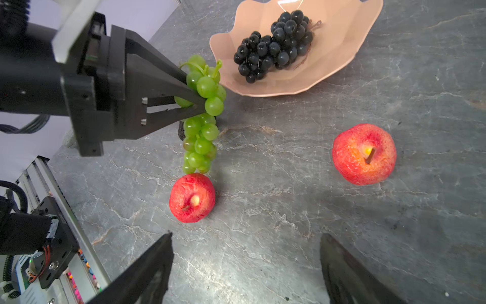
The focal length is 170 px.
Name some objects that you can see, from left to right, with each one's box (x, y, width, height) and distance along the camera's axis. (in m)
red apple: [169, 173, 46, 50], 0.212 m
pink bowl: [210, 0, 173, 97], 0.253 m
black grape bunch: [234, 10, 79, 74], 0.263 m
red apple: [332, 124, 64, 61], 0.162 m

